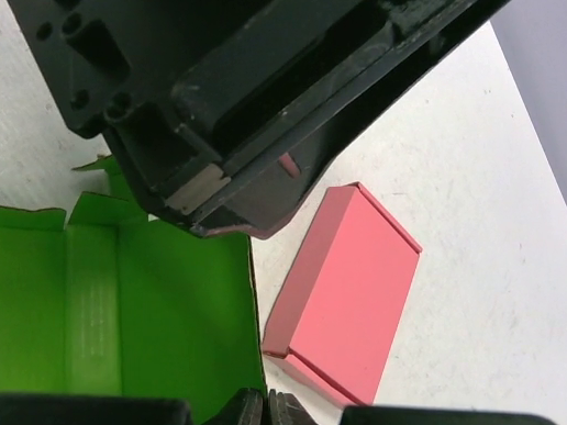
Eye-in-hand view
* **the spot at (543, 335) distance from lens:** 49.0 centimetres
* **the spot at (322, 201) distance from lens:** 27.0 centimetres
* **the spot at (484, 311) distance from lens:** 40.6 centimetres
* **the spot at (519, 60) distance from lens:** 48.9 centimetres
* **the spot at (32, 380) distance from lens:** 16.6 centimetres
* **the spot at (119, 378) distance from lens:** 18.2 centimetres
